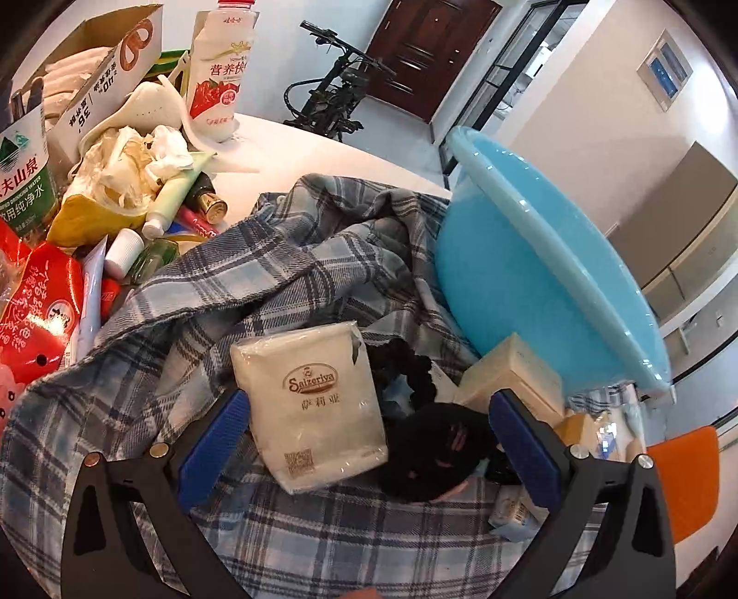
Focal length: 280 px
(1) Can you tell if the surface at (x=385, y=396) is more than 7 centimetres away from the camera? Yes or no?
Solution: yes
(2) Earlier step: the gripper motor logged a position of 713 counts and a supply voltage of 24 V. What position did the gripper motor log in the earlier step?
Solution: 713 counts
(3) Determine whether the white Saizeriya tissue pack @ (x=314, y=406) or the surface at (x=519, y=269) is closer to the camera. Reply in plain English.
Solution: The white Saizeriya tissue pack @ (x=314, y=406), by the look of it.
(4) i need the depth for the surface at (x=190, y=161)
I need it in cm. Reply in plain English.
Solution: I'd say 17.1 centimetres.
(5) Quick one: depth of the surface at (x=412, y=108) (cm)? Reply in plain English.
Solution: The depth is 302.1 centimetres.
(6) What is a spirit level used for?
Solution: It is used to check whether a surface is perfectly horizontal or vertical.
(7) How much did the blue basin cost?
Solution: Can't tell from the photo.
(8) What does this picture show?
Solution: A gripper is held over a cluttered table covered with a plaid cloth, with a wrapped white packet between its jaws, a large blue basin on the right and assorted packages on the left.
